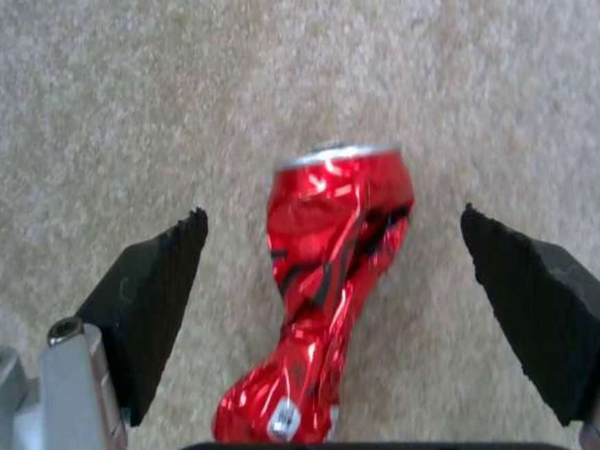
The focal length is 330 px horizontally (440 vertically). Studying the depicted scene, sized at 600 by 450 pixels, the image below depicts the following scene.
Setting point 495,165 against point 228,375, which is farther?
point 228,375

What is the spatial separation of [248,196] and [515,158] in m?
0.120

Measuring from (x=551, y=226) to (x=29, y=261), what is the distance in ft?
0.968

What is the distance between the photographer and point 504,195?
0.428 ft

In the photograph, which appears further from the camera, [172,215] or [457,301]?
[172,215]

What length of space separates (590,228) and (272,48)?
0.147 m

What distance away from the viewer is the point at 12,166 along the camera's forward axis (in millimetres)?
230

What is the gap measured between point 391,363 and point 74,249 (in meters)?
0.196

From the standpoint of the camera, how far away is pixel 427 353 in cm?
14.1

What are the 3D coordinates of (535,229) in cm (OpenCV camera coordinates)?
(9.2, 0.1, 12.7)

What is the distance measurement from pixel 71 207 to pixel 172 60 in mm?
98

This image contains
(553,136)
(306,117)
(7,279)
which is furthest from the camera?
(7,279)

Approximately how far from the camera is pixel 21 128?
22.7 centimetres

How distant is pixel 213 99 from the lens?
0.178 meters

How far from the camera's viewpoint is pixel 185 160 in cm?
18.4

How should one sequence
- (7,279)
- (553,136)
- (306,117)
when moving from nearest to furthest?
(553,136), (306,117), (7,279)

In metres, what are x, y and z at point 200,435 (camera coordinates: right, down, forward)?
(-0.054, 0.087, 0.182)

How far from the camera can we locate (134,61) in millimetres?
196

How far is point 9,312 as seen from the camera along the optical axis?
22.9 cm

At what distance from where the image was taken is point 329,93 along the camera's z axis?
0.155 metres

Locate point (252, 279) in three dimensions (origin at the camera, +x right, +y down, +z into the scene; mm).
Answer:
(-24, 21, 171)

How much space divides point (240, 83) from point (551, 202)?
14.4 cm

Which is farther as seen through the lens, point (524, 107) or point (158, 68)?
point (158, 68)
